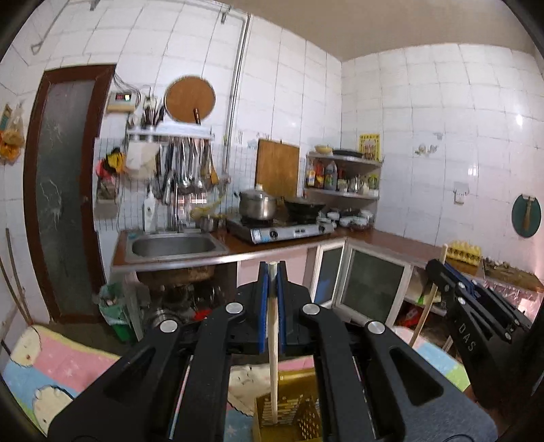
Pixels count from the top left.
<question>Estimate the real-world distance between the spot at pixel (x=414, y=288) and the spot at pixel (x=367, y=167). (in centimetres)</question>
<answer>Best guess: 123.0 centimetres.</answer>
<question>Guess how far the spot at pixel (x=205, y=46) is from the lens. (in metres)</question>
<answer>1.157 metres, roughly.</answer>
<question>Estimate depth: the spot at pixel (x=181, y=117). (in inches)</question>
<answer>Roughly 47.4 inches.</answer>
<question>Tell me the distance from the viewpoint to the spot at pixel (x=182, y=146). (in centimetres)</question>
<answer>I'd estimate 120.4 centimetres.</answer>
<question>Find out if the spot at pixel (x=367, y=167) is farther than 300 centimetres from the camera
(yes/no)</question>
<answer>No.</answer>
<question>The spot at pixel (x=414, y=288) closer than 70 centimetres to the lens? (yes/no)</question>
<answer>No.</answer>
